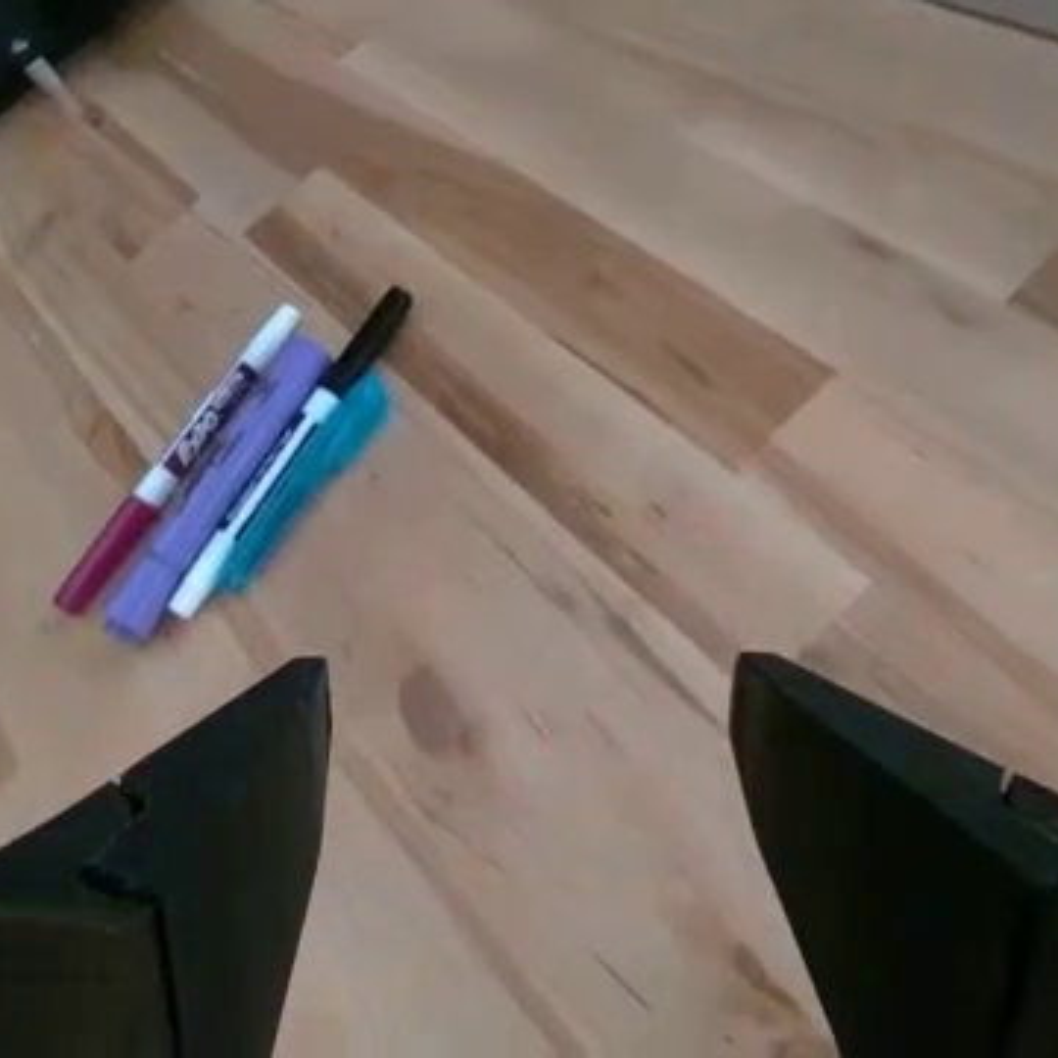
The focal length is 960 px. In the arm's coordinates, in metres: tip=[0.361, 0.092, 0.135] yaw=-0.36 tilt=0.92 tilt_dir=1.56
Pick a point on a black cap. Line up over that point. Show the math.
Black cap: at (333, 371)
Going straight down, the gripper lands at: (745, 871)
Offset right in the picture ≈ -0.112 m
Offset up in the picture ≈ 0.168 m
Picture right, in the arm's axes = (cos(yaw), sin(yaw)) = (cos(-0.36), sin(-0.36)) = (0.936, -0.352)
Picture up, in the arm's axes = (-sin(yaw), cos(yaw)) = (0.352, 0.936)
Move = offset right × picture right + offset up × picture up = -0.112 × (0.936, -0.352) + 0.168 × (0.352, 0.936) = (-0.046, 0.197) m
Target = tip + move = (0.361, 0.092) + (-0.046, 0.197) = (0.315, 0.289) m
Length of the move = √((-0.046)² + 0.197²) = 0.202 m
Lined up before the move (within 0.02 m)? 0.202 ≥ 0.02, so no
